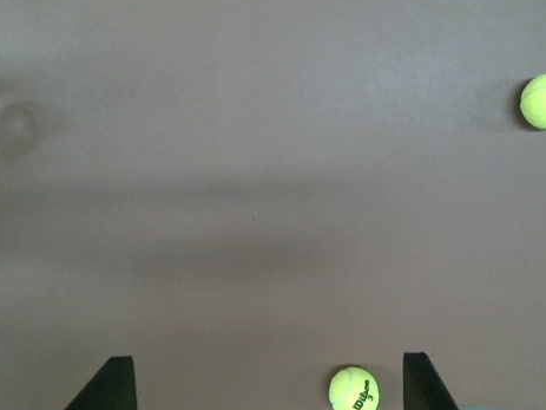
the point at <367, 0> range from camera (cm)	55
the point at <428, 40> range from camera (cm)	55
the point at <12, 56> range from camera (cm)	63
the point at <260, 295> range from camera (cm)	65
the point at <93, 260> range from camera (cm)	67
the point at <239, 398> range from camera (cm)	69
